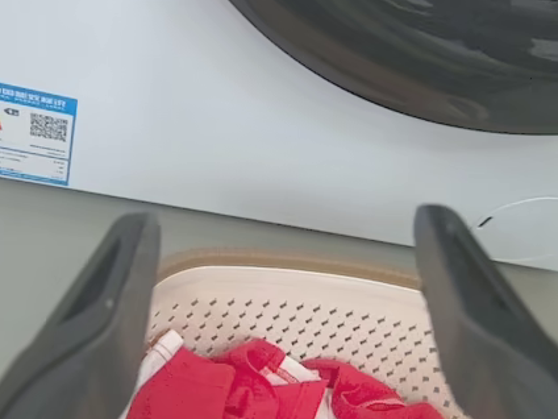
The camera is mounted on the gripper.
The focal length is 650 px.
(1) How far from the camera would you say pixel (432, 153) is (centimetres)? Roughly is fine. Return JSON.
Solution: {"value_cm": 53}
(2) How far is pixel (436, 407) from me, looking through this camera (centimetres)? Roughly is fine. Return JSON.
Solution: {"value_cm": 54}
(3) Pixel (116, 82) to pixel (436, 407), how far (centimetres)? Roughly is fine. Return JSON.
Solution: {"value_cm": 36}
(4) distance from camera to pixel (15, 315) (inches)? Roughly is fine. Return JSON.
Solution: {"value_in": 21}
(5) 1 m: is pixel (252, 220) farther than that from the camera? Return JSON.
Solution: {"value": false}
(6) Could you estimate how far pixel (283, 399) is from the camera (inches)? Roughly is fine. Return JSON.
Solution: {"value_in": 20}
